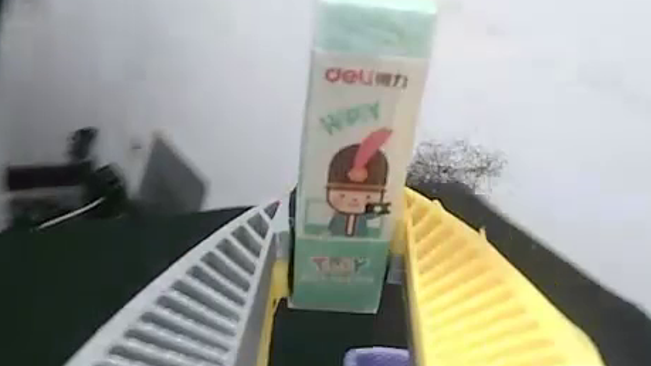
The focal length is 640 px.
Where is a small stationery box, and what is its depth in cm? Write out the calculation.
Location: (360, 132)
Opposite edges: (302, 132), (413, 147)
Span in the image = √((413 - 302)² + (147 - 132)²) = 112 px
Physical span ≈ 2.0 cm
Depth = focal length × physical span / span in the image = 640 × 2.0 / 112 = 11.4 cm
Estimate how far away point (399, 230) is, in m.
0.12
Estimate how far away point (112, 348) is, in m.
0.09
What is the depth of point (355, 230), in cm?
12.2
